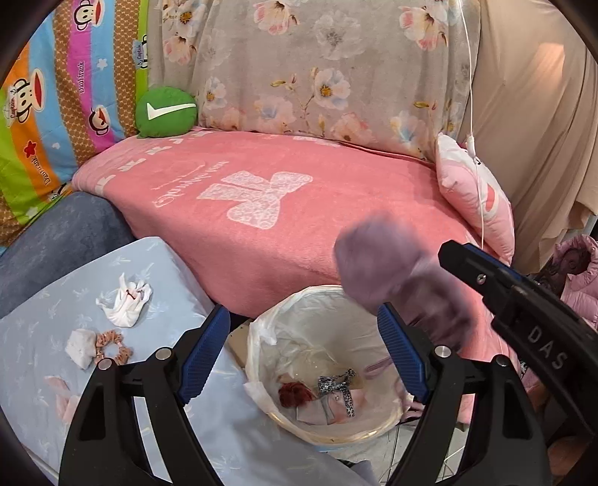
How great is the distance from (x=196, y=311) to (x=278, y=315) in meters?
0.13

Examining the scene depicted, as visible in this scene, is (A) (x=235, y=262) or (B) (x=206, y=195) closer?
(A) (x=235, y=262)

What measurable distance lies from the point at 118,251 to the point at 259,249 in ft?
1.12

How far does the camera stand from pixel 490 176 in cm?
54.3

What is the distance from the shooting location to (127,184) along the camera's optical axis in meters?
0.53

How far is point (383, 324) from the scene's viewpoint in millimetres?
108

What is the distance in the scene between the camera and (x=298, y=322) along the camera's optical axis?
392mm

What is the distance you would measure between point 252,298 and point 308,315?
0.15 meters

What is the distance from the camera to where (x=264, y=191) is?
0.54 m

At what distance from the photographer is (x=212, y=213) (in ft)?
1.47

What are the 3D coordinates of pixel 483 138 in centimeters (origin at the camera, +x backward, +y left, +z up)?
(-60.9, -68.4, 40.4)

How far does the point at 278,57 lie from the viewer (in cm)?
69.7

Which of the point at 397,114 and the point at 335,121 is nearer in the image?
the point at 397,114

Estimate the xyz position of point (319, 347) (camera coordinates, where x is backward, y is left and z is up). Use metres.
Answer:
(-0.458, -0.033, -0.222)

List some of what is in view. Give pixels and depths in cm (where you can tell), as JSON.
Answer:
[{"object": "lined white bin", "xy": [262, 329], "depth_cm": 29.9}, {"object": "crumpled white tissue", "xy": [125, 301], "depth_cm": 29.0}, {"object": "small white wad", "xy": [80, 348]}, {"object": "green round cushion", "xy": [166, 112], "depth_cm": 87.0}, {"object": "pink pillow", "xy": [475, 194], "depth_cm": 48.0}, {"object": "pink scrunchie", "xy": [114, 348]}]

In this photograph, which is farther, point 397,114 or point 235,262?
point 397,114

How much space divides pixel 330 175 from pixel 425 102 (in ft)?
1.66

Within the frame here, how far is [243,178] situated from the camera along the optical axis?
0.58 m
